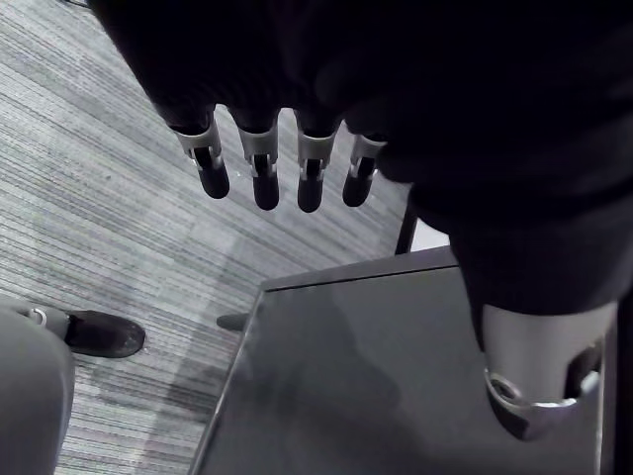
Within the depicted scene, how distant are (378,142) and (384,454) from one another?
172 mm

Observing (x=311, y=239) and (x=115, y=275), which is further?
(x=311, y=239)

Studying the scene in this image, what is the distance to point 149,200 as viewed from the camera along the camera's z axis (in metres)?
0.556

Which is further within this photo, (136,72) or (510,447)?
(510,447)

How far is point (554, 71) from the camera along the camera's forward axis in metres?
0.042

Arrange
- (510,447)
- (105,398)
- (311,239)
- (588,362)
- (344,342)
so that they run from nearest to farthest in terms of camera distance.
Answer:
(588,362), (510,447), (344,342), (105,398), (311,239)

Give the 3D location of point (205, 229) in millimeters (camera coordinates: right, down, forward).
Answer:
(-239, -34, 599)

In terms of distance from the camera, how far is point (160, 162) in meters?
0.574

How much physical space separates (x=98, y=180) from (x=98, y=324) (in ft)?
0.809

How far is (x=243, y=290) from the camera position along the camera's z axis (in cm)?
62.5

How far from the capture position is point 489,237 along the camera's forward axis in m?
0.060

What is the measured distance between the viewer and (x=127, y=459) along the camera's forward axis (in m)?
0.491

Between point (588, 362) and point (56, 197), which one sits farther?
point (56, 197)

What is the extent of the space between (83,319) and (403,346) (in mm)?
489

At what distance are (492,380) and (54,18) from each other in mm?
807

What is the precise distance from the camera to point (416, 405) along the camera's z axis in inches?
6.62

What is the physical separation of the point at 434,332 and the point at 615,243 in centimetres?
13.7

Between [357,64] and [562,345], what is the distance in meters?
0.074

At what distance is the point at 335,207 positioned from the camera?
0.774 m

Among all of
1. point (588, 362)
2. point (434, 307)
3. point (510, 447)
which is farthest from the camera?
point (434, 307)

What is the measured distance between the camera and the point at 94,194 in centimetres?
51.6

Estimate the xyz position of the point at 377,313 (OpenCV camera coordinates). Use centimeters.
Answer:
(4.0, 5.1, 22.6)

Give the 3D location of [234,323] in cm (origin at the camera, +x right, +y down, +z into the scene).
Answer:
(-17.9, 15.4, 59.5)
